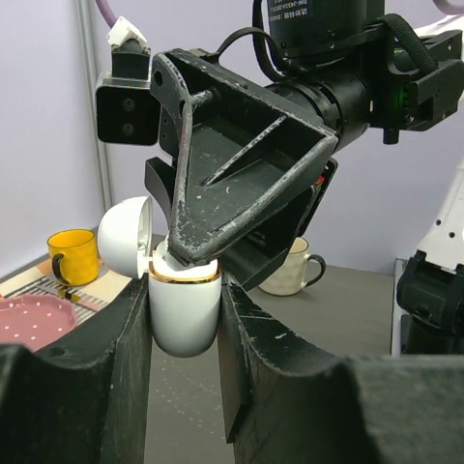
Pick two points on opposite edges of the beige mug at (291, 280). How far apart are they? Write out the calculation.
Physical size ≈ 9.0 cm
Endpoints: (280, 295), (312, 254)
Size in pixels = √((312 − 280)² + (295 − 254)²) = 52 px
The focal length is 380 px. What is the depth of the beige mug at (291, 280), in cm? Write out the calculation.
Depth = focal length × physical size / size in pixels = 380 × 9.0 / 52 = 65.8 cm
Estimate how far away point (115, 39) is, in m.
0.23
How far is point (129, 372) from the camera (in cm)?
8.1
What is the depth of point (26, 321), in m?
0.61
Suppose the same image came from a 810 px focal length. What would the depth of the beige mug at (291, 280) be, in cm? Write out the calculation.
Depth = focal length × physical size / size in pixels = 810 × 9.0 / 52 = 140.2 cm
